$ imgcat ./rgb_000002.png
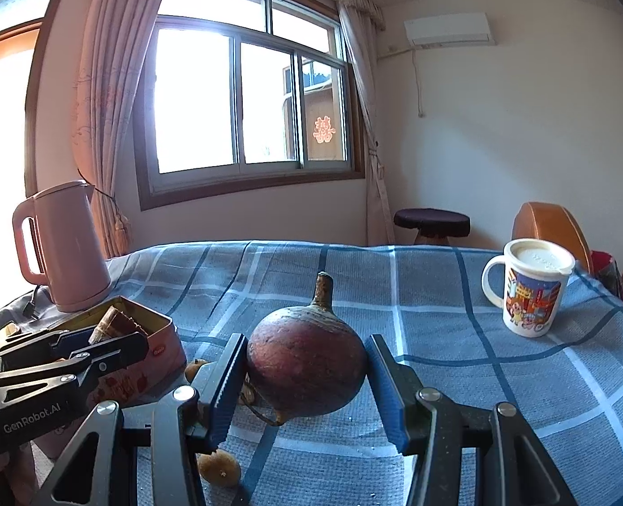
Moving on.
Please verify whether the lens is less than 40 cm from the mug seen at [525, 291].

Yes.

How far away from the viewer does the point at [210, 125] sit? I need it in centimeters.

132.7 cm.

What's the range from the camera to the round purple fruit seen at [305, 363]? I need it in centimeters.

8.9 cm.

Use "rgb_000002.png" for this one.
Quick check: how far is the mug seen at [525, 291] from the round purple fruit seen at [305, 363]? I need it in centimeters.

27.7 cm.

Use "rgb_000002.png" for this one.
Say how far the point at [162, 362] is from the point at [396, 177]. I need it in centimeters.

251.5 cm.

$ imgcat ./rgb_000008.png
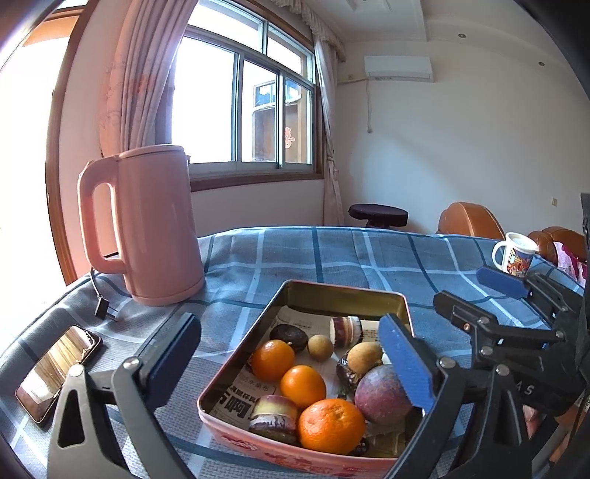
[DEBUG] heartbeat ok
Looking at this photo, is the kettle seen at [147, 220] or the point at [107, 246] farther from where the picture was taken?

The point at [107, 246].

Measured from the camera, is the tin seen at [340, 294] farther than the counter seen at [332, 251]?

No.

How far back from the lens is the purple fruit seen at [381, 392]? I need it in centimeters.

11.7 cm.

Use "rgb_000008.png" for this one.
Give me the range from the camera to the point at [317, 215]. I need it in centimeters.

236.5 cm.

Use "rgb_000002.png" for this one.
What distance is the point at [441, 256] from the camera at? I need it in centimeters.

36.7 cm.

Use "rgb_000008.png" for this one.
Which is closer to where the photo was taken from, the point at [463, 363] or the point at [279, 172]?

The point at [463, 363].

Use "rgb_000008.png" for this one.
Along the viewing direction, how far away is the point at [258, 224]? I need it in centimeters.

159.8 cm.

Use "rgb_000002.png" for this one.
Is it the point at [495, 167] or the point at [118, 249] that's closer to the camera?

The point at [118, 249].

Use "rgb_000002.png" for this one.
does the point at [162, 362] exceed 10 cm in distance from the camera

Yes.

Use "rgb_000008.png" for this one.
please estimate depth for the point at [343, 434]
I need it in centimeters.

10.3 cm.

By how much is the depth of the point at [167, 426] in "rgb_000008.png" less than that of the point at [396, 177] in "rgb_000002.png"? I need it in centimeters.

229.4 cm.

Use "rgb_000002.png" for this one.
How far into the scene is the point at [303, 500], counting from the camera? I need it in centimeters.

11.5 cm.

